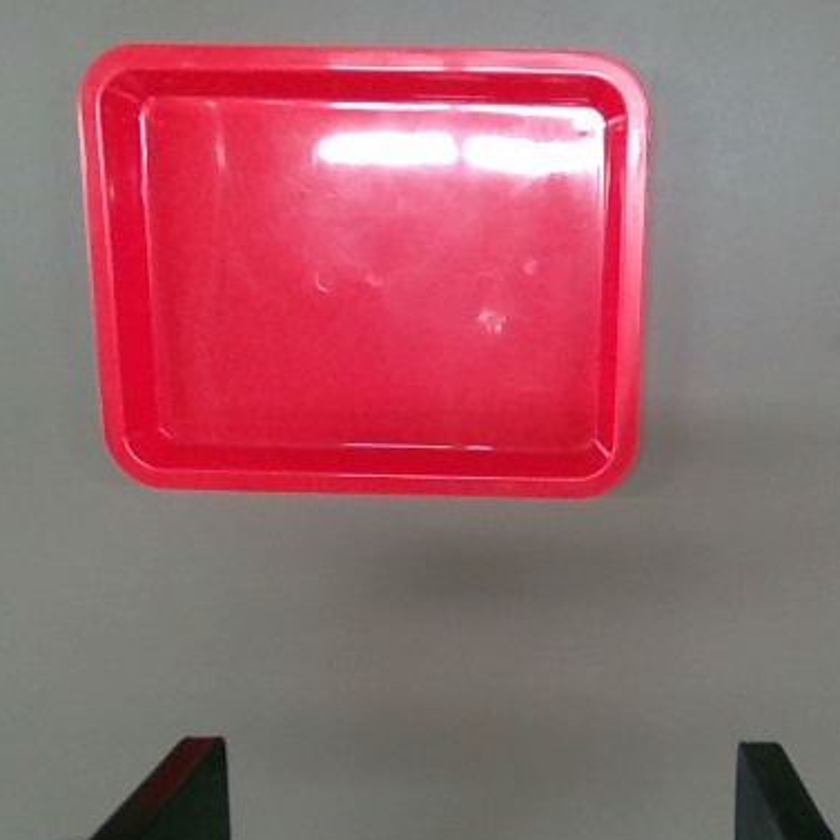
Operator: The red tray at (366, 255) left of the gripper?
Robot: yes
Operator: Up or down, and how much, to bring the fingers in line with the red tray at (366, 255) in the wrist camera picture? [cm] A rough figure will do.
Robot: up by 14 cm
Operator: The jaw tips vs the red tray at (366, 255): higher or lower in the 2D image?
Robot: lower
